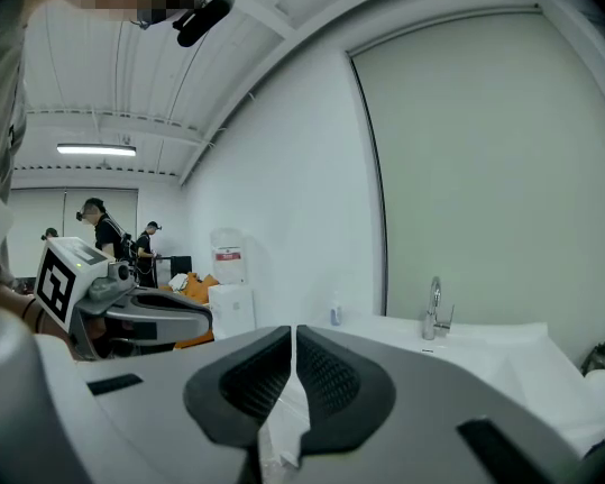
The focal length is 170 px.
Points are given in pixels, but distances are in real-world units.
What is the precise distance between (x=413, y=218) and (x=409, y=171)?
239 mm

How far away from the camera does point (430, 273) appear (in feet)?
2.28

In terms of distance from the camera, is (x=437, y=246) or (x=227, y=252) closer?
(x=437, y=246)

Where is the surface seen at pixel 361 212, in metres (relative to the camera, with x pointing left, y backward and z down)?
(-0.280, -0.776, -0.137)

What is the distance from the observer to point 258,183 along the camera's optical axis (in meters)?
1.33

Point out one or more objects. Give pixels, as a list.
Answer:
- faucet [434, 307]

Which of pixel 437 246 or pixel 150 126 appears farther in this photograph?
pixel 150 126

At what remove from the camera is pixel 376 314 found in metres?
0.77

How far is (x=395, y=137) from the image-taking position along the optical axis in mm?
780

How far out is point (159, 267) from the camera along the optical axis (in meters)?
2.54

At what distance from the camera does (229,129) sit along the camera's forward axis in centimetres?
178.0

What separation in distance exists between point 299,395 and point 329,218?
77.8 centimetres

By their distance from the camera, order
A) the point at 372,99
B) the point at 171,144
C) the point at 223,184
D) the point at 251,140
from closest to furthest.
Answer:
the point at 372,99
the point at 251,140
the point at 223,184
the point at 171,144

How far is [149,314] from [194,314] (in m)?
0.04

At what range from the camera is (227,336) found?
45.99 inches

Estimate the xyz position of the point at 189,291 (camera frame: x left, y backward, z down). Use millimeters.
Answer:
(1726, -2228, 755)

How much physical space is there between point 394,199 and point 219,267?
1301mm

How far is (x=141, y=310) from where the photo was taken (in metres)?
0.11
